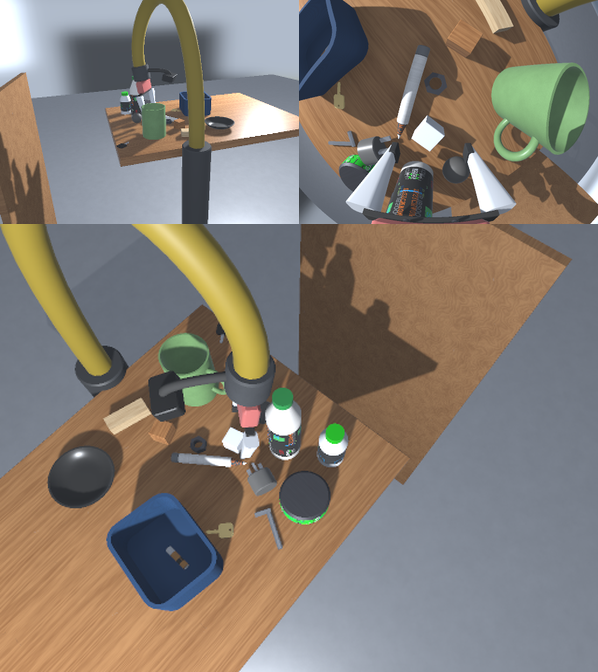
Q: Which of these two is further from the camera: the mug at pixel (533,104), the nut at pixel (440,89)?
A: the nut
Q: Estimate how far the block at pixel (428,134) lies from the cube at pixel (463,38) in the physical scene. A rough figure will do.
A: Approximately 12 cm.
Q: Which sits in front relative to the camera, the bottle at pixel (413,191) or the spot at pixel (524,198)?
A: The bottle at pixel (413,191) sits closer.
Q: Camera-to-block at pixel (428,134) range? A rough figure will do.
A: 15 cm, roughly.
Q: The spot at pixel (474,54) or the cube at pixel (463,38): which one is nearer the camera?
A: Looks like the cube at pixel (463,38).
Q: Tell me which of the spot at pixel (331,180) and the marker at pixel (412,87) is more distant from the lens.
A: I think the spot at pixel (331,180).
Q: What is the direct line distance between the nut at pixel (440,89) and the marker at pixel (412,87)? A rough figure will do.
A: Best guess: 3 cm.
